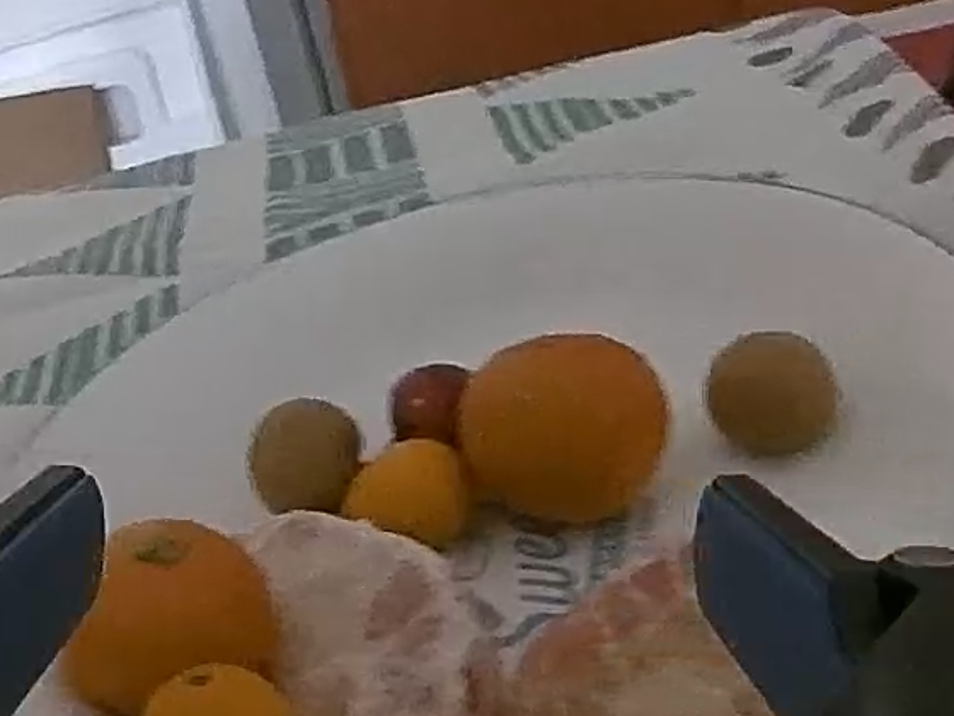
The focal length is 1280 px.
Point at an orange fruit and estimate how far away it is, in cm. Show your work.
Position in the image: (559, 418)
Endpoints: (460, 429), (666, 429)
Size in the image = 666 - 460 = 206 px
Physical size ≈ 4.1 cm
Depth = focal length · physical size / size in the image = 1280 · 4.1 / 206 = 25.5 cm
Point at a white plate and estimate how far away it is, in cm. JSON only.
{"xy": [663, 265], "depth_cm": 30.0}
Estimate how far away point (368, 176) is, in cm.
45.9
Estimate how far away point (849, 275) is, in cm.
26.6
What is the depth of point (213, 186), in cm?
49.0
